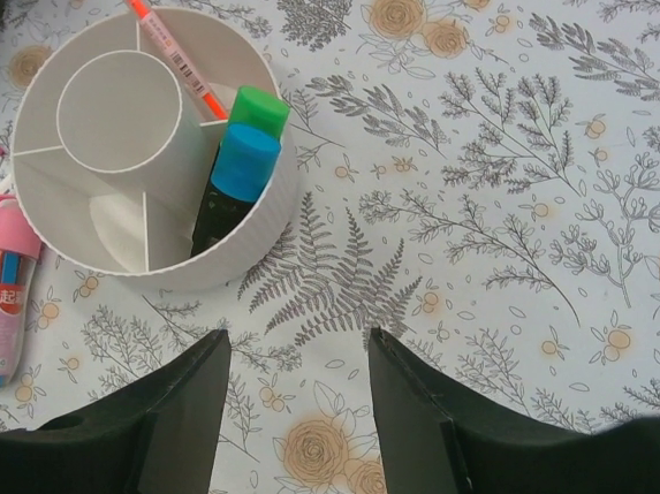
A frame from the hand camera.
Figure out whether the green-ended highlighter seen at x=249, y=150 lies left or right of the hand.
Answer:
Left.
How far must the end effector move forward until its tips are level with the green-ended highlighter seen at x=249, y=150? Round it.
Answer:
4 in.
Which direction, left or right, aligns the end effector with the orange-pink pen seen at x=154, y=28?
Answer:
Left.
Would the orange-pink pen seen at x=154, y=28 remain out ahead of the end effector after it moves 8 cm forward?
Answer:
Yes.
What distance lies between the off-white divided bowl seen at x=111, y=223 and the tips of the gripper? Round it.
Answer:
8 in.
